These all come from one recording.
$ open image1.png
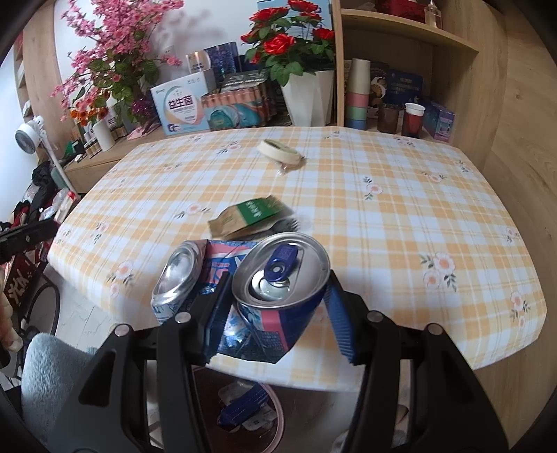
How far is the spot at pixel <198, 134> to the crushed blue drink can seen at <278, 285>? Roughly 68.0 cm.
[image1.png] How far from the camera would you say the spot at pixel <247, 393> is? Maybe 35.9 cm.
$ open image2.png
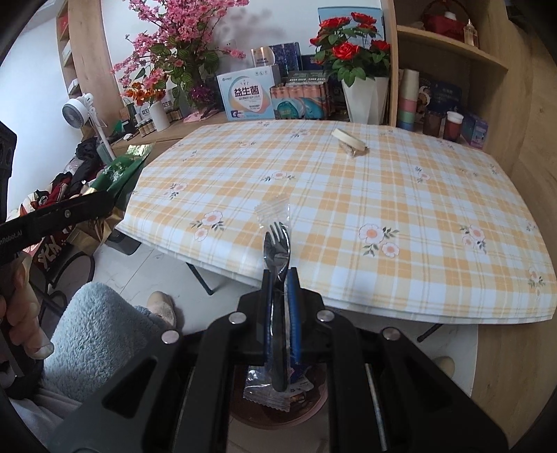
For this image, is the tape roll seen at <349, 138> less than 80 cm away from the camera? yes
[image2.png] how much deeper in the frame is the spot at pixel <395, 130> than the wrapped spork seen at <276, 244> The spot at pixel <395, 130> is farther by 43.6 cm.
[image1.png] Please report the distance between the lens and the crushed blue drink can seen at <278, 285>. About 10.3 cm.
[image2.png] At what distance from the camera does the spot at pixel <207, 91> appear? It's about 99.2 cm away.
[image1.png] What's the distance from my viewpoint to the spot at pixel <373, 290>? Its depth is about 22.4 cm.
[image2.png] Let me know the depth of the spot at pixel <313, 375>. About 48.3 cm from the camera.
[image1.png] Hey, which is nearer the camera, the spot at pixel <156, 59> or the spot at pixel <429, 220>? The spot at pixel <429, 220>, by the look of it.
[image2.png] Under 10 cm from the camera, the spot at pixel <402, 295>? no
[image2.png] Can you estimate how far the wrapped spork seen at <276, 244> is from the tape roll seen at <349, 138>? ~39.9 cm
